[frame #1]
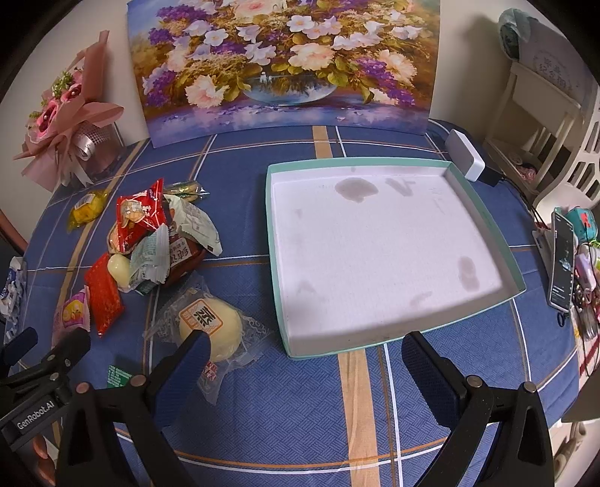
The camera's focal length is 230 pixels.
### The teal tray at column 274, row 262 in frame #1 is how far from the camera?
21.4 centimetres

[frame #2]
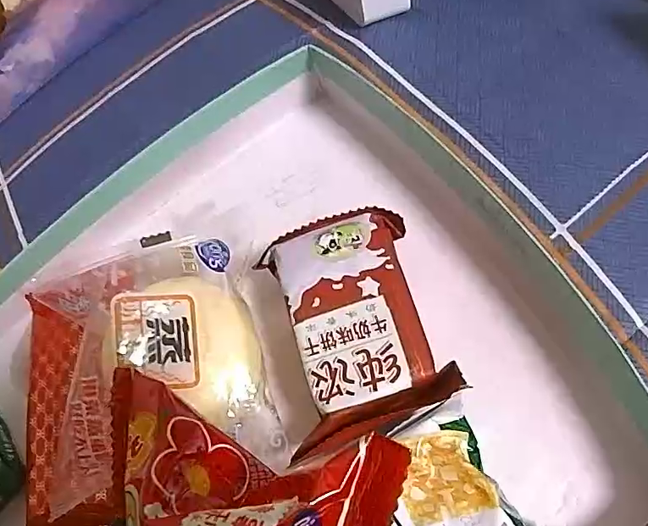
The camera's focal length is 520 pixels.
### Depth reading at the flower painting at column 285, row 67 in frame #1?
29.3 centimetres

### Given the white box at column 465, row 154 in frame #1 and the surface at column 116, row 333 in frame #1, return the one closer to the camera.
the surface at column 116, row 333 in frame #1

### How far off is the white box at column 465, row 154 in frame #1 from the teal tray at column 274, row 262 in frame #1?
37.8 centimetres

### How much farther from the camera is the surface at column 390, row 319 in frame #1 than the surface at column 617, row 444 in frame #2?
5.6 centimetres

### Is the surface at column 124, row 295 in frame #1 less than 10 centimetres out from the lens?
no

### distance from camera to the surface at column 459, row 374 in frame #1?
6.3 centimetres

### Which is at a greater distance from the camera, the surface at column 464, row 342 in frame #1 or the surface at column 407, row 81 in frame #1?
the surface at column 407, row 81 in frame #1

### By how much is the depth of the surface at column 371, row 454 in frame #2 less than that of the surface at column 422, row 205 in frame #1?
18.7 centimetres

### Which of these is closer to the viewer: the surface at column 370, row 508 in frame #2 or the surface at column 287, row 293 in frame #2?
the surface at column 370, row 508 in frame #2

